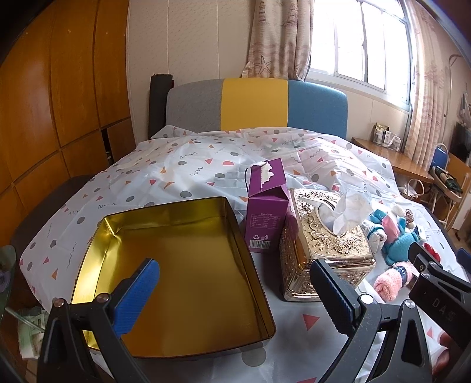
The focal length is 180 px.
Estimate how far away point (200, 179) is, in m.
0.519
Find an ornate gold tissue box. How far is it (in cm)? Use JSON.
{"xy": [306, 241], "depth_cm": 20.5}
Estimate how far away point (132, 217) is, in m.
0.345
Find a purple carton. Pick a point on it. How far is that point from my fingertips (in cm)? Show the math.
Where the fingertips would meet: at (233, 252), depth ≈ 13.1 cm
Purple carton: at (267, 205), depth ≈ 25.3 cm
Ahead = object depth - fingertip depth = 25.3 - 13.1 = 12.2 cm
Right of the fingertips ≈ 4.8 cm
Down from the fingertips ≈ -3.5 cm
Distance = √(ahead² + right² + down²) = √(12.2² + 4.8² + (-3.5)²) = 13.6 cm
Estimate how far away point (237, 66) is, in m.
0.980
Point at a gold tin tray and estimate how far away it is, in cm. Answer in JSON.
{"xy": [206, 305], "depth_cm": 23.2}
